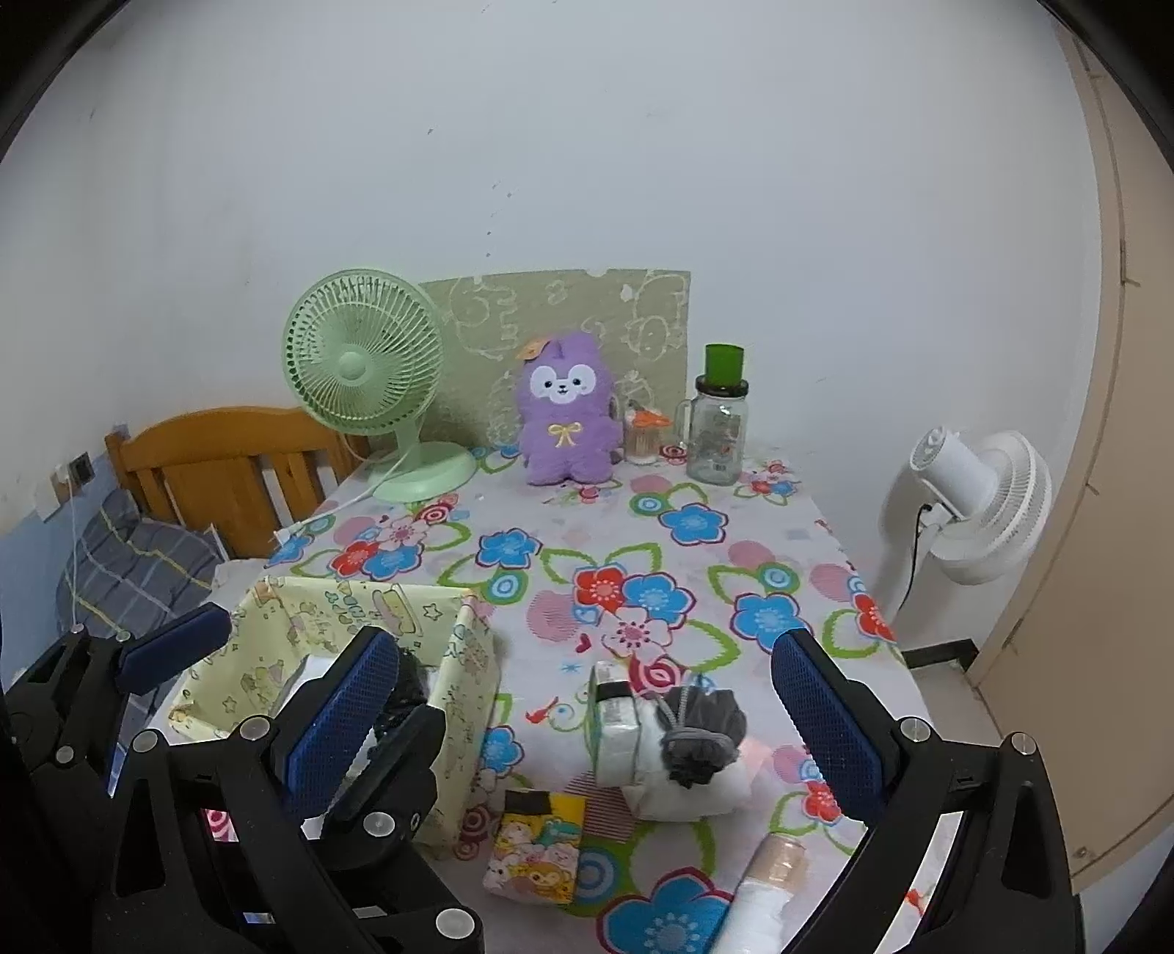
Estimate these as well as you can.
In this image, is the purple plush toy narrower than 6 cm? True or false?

false

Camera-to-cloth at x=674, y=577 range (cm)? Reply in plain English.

Depth: 45 cm.

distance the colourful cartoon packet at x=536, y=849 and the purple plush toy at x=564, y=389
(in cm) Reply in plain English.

Approximately 54 cm.

